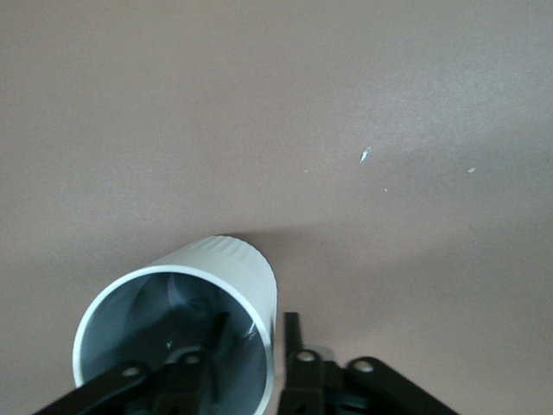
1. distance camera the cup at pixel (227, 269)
approx. 15.1 cm
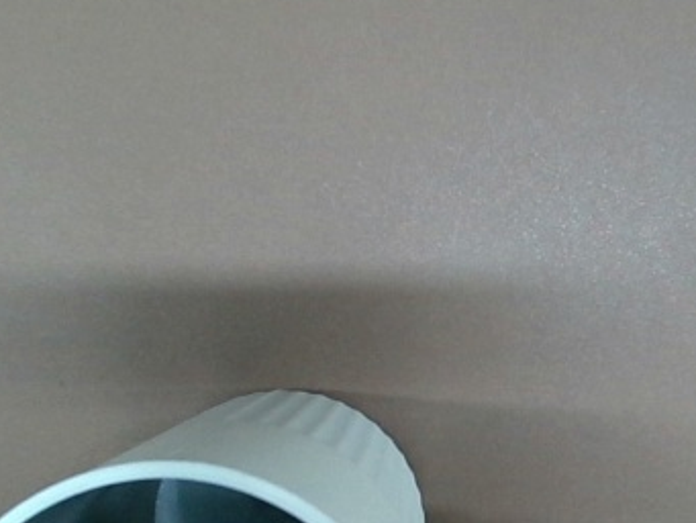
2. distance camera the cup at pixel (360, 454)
approx. 17.8 cm
